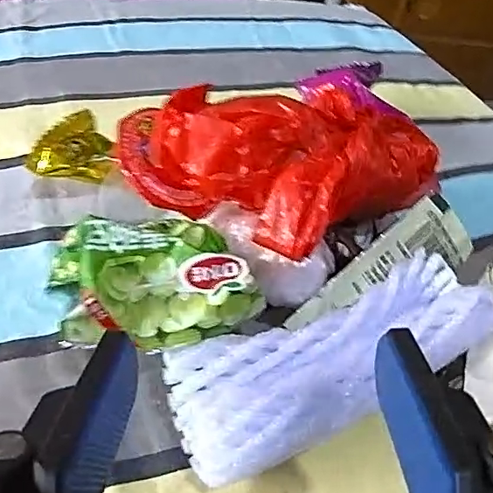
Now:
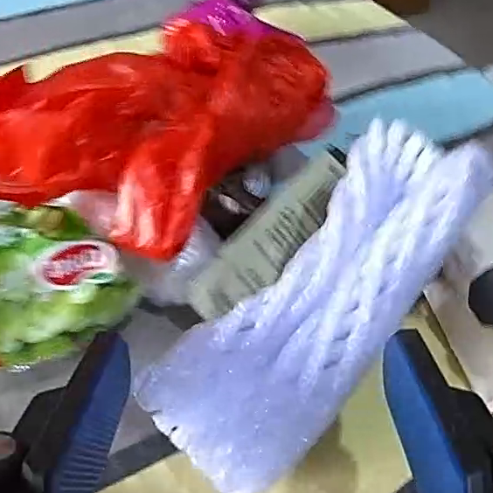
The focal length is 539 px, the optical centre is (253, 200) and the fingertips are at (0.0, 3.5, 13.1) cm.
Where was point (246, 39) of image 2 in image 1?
[373, 111]
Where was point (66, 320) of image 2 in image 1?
[200, 317]
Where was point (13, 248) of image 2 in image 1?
[163, 252]
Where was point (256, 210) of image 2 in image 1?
[359, 256]
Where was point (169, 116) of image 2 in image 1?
[313, 151]
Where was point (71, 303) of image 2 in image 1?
[205, 304]
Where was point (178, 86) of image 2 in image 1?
[323, 131]
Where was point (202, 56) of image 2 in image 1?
[342, 114]
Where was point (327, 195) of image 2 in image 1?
[422, 241]
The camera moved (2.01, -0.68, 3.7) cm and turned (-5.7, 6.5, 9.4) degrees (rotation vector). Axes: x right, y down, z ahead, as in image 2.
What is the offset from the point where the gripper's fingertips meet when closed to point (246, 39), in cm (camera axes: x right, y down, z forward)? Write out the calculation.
Same point in image 1: (373, 111)
Lens distortion: too large to triangulate
Estimated depth ~ 17.0 cm
Right of the camera = (x - centre x) * depth / focal length = (246 - 253) * 17.0 / 539 = -0.2 cm
Down from the camera = (y - centre y) * depth / focal length = (39 - 200) * 17.0 / 539 = -5.1 cm
Offset = (right, down, depth) - fingertips = (-0.2, -5.1, 17.0) - (0.0, 3.5, 13.1) = (-0.2, -8.6, 3.9) cm
Between the fingers? no
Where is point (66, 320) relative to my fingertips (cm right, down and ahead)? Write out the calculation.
Same point in image 1: (200, 317)
Lens distortion: too large to triangulate
Estimated depth ~ 12.6 cm
Right of the camera ~ -4.6 cm
Down from the camera ~ 3.0 cm
Offset = (right, down, depth) - fingertips = (-4.6, 3.0, 12.6) - (0.0, 3.5, 13.1) = (-4.6, -0.5, -0.5) cm
Between the fingers? maybe
